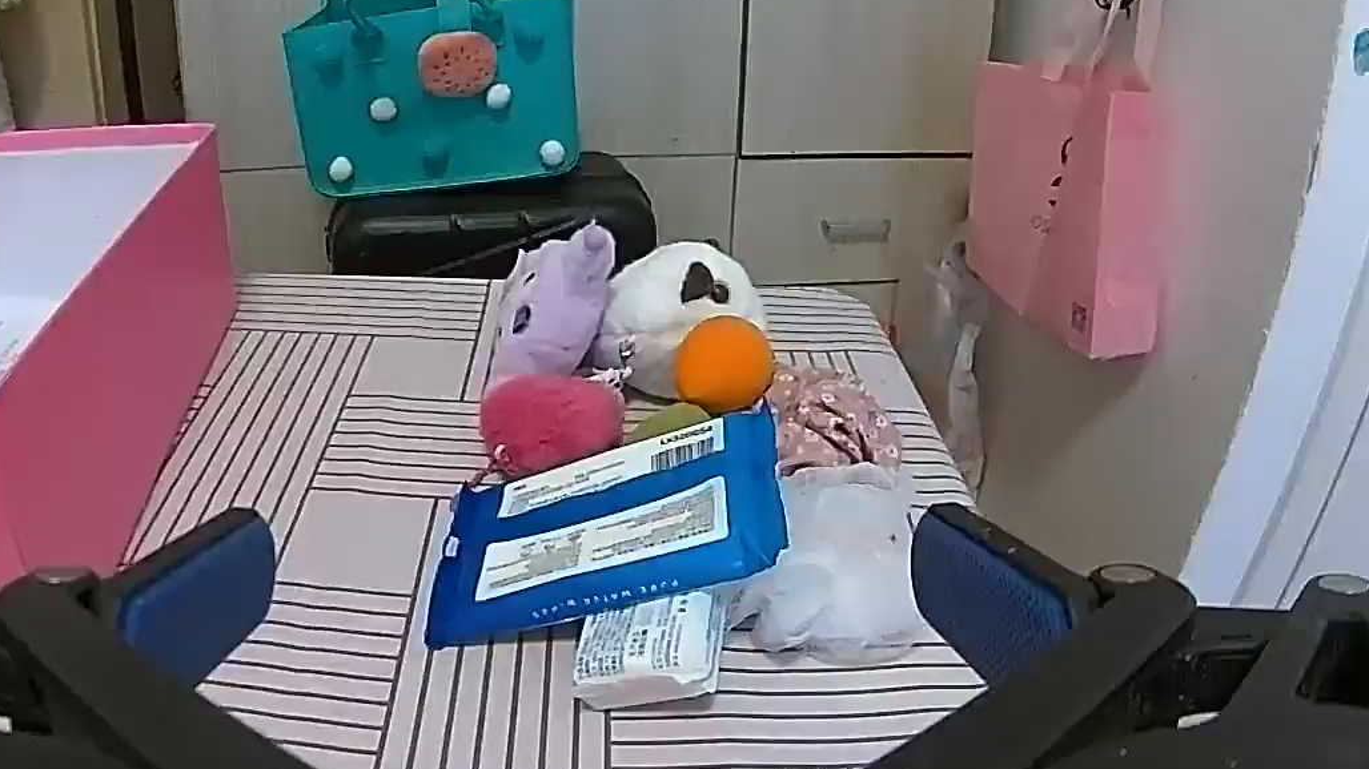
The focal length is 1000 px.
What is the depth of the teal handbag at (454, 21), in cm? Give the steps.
True size ≈ 30.2 cm
Opposite edges: (284, 39), (573, 9)
Size in the image = √((573 - 284)² + (39 - 9)²) = 291 px
Distance = focal length × true size / size in the image = 1000 × 30.2 / 291 = 103.8 cm
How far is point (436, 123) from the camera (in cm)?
103.2
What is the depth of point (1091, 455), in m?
0.997
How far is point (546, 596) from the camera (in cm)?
31.9
